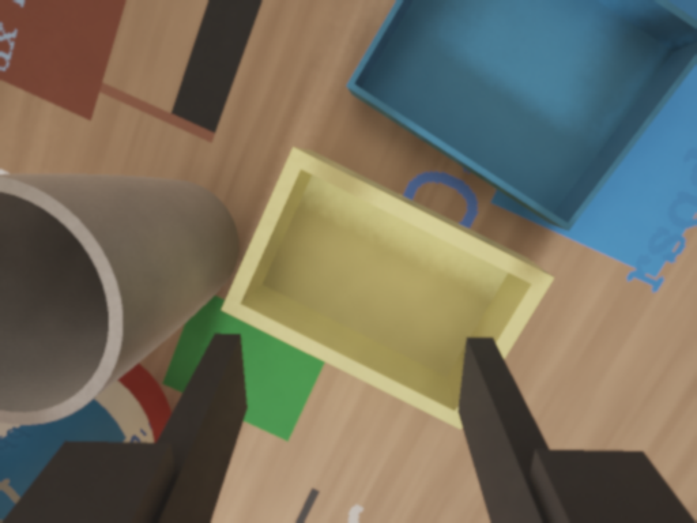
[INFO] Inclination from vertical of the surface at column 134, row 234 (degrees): 1
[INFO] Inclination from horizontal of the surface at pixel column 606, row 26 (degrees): 0
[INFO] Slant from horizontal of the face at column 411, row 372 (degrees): 90
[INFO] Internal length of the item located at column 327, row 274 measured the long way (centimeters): 7.3
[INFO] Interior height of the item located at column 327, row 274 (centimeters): 2.4
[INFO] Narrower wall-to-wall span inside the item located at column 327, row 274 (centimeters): 4.5
